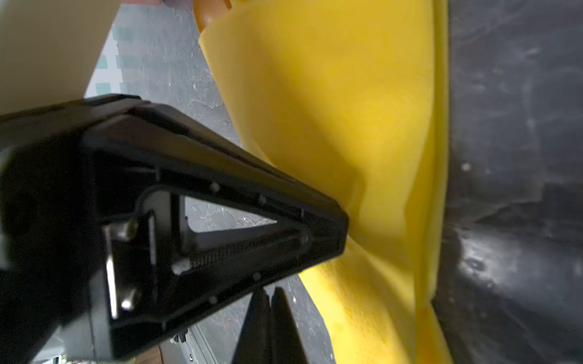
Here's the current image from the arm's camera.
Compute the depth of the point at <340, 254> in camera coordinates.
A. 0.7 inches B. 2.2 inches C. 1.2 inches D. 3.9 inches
D

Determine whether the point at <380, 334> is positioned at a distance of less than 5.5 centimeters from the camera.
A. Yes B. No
B

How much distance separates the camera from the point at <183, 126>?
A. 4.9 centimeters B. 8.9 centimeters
B

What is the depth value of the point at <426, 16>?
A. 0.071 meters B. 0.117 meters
A

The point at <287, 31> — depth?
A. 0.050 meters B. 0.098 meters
B

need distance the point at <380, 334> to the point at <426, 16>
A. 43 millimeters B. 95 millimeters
B

